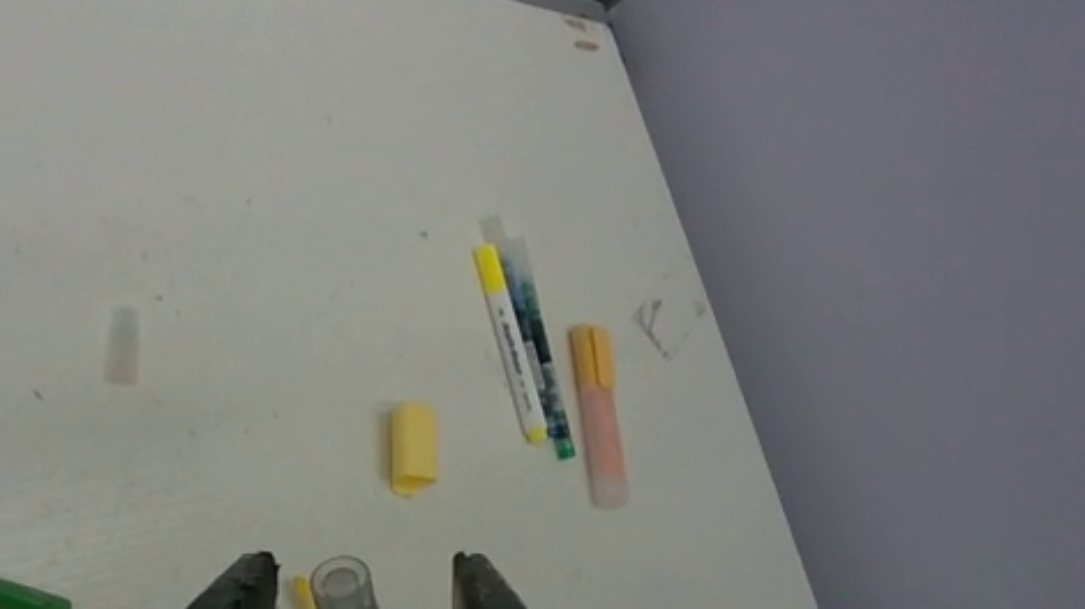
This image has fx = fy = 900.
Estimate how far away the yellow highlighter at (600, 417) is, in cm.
57.3
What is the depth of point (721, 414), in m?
0.67
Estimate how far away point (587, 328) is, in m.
0.57
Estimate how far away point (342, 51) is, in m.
0.53
